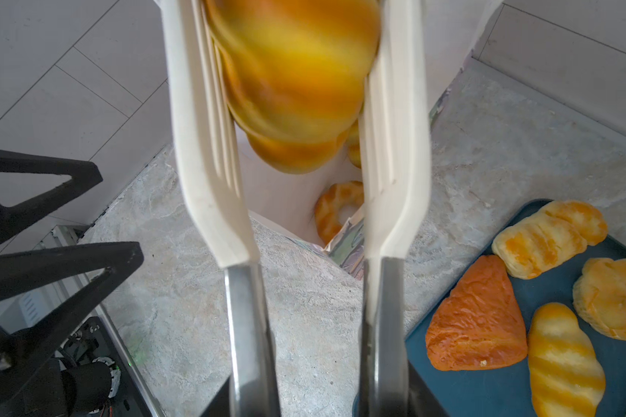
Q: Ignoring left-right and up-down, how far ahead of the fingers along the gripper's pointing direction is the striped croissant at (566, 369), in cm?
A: 10.0
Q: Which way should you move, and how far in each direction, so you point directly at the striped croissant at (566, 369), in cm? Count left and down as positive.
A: (-26.3, 16.8)
